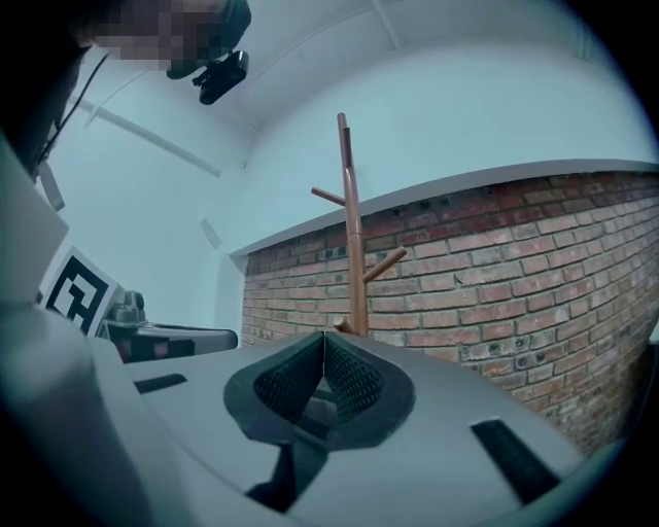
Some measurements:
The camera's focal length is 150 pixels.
**Tell me the distance between the camera and the spot at [435, 318]. Report lengths in centimeters.**
42

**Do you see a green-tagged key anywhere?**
no

**Locate the rack and estimate the distance from the camera (centimeters). (Use unknown if it's out of view.)**
[352, 227], 31 cm

